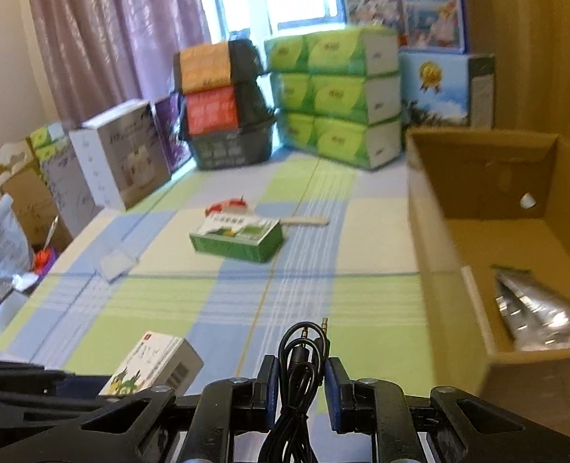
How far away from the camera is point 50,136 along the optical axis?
1.248 m

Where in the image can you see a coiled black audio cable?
(300, 365)

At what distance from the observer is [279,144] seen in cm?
78.9

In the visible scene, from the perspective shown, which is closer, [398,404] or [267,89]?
[398,404]

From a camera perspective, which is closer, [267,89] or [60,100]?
[267,89]

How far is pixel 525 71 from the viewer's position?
587mm

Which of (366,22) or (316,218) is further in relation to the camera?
(366,22)

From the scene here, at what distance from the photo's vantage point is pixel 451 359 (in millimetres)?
205

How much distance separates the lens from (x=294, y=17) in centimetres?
153.5

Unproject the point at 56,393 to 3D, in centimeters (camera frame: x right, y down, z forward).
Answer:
(-14.1, 9.2, 16.8)

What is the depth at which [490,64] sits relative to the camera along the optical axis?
1.701 ft

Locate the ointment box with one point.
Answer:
(155, 365)

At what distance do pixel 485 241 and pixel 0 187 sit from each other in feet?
4.954

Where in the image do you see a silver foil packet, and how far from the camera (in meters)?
(539,318), 0.234 meters

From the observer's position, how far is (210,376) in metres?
0.305

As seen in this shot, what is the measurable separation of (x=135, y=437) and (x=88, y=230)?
666 mm

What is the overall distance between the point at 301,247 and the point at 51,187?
1.076m

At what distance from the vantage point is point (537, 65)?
0.570 m

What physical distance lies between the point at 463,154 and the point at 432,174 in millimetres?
49

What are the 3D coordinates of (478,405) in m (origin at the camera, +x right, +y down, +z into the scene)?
(0.048, 0.042, 0.071)
